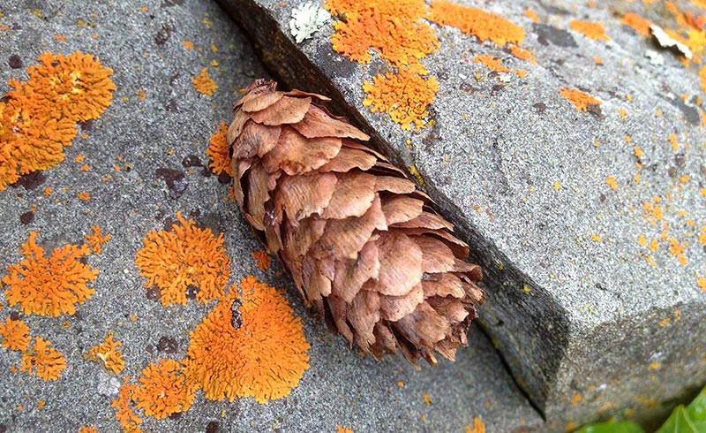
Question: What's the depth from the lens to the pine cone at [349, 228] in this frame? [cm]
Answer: The camera is 10.7 centimetres from the pine cone at [349, 228].

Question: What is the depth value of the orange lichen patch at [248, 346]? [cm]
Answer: 11.9 centimetres or so.

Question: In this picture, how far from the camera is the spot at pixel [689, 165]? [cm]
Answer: Close to 13.1 centimetres.

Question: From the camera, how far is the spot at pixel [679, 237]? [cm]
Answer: Approximately 12.6 centimetres.

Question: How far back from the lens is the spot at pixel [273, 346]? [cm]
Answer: 12.0 centimetres or so.

